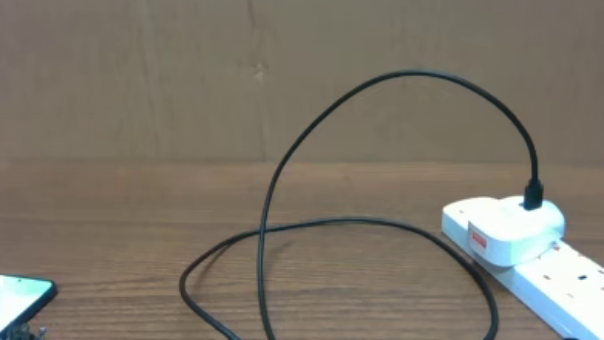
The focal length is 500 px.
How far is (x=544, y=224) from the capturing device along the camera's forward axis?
1.232ft

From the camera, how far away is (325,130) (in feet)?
2.069

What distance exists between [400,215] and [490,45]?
0.221m

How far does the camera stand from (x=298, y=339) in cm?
35.7

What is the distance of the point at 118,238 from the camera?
19.86 inches

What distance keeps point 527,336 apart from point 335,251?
174 mm

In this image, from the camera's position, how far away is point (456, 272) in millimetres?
413

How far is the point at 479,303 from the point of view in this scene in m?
0.377

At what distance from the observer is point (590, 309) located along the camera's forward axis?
12.82 inches

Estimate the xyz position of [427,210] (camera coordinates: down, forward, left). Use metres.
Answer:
(0.042, 0.511, -0.128)

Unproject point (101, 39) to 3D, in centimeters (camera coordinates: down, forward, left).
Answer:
(-16.5, 63.8, 25.4)

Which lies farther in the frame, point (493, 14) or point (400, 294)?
point (493, 14)

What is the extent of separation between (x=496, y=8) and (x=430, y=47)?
0.079 metres

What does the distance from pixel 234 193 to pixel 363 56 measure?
0.219 metres

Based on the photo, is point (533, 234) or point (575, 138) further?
point (575, 138)

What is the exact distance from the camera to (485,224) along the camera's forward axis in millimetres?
385

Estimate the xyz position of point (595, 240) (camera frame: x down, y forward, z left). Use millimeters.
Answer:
(63, 440, -262)

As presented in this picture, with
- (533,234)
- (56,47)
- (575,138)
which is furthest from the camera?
(56,47)

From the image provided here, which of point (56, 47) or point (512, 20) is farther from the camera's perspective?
point (56, 47)

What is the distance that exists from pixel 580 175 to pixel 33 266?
579 mm

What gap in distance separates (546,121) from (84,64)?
577 mm

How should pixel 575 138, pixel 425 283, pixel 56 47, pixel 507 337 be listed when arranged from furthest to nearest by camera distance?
pixel 56 47 > pixel 575 138 > pixel 425 283 > pixel 507 337

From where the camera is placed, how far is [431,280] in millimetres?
407
